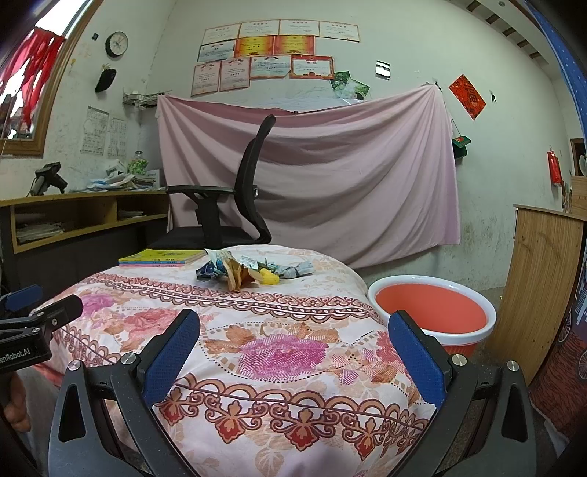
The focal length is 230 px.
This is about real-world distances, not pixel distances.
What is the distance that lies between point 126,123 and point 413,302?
1.762 m

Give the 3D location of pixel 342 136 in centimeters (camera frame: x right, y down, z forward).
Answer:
(29.2, -61.3, 115.3)

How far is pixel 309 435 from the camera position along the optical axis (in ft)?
0.344

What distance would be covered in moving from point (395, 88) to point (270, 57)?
846 millimetres

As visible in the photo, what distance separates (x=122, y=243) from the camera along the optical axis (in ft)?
3.474

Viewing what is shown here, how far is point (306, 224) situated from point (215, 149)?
26.91 inches

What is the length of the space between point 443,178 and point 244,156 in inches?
47.95

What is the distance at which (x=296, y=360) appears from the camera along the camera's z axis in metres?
0.175

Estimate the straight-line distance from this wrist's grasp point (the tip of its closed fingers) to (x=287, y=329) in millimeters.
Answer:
117

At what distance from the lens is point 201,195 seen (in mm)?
678

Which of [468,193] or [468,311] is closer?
[468,311]

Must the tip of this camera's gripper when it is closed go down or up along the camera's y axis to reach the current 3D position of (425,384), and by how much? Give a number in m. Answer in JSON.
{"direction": "down", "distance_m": 0.017}

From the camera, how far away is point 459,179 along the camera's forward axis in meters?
1.209

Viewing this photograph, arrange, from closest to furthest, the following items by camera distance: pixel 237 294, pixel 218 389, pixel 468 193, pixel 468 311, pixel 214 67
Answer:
pixel 218 389 → pixel 237 294 → pixel 468 311 → pixel 214 67 → pixel 468 193

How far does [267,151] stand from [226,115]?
345mm

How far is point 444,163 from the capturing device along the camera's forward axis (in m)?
1.138

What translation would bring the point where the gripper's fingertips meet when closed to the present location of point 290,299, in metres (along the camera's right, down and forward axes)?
(-0.002, 0.037, 0.168)

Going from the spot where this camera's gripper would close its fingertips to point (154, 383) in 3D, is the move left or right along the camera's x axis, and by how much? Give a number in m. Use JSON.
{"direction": "left", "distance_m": 0.051}

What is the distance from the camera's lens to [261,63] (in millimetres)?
1105

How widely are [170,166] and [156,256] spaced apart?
88.1cm

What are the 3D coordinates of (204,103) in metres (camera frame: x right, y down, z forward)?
(-0.519, -0.850, 1.090)

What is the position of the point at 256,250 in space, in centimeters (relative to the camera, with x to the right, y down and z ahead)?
(-8.3, 1.3, 54.0)

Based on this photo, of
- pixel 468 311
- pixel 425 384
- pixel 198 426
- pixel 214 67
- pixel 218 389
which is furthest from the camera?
pixel 214 67

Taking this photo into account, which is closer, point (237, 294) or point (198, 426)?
point (198, 426)

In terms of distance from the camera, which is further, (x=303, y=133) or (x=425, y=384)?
(x=303, y=133)

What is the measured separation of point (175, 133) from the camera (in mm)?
1107

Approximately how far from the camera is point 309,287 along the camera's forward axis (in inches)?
13.75
